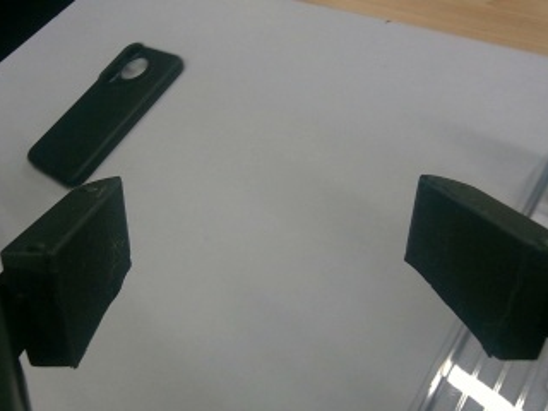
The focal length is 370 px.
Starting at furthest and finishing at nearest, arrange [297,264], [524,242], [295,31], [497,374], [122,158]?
[295,31]
[122,158]
[297,264]
[497,374]
[524,242]

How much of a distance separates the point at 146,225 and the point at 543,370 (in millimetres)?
249

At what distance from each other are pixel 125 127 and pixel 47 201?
0.094m

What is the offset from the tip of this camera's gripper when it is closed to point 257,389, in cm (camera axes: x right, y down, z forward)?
(-0.8, 9.5, 9.2)

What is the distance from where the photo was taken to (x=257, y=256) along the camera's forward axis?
24.6 centimetres

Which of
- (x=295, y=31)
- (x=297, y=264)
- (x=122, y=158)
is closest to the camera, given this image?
(x=297, y=264)

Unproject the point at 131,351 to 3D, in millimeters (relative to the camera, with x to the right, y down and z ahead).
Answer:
(-90, 93, 228)

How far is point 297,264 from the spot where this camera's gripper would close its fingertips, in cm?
12.9

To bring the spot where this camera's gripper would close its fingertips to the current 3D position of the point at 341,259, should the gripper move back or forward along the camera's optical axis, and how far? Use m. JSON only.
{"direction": "forward", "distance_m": 0.121}

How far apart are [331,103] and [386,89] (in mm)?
42

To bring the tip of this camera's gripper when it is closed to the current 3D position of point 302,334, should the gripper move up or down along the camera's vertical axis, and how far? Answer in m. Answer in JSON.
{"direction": "down", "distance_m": 0.068}

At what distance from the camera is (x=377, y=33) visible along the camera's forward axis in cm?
33.0

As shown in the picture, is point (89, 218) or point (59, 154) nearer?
point (89, 218)

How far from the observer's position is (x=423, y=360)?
19.8 cm

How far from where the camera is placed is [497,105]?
0.268m

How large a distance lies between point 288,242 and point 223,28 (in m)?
0.255

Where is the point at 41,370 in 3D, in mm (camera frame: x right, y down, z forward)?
(-153, 109, 232)

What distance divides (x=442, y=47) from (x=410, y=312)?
21.7 cm

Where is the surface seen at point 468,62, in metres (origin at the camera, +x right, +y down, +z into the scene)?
(0.146, -0.108, 0.294)

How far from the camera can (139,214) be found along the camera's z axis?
281 millimetres

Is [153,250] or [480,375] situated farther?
[153,250]

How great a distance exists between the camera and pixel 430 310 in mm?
209

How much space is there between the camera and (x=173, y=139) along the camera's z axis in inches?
12.40

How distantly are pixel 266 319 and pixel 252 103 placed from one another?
18.2 centimetres

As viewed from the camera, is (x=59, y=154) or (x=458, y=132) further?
(x=59, y=154)

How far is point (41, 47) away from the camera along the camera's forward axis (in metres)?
0.440

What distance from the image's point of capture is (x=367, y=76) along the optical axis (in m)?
0.307
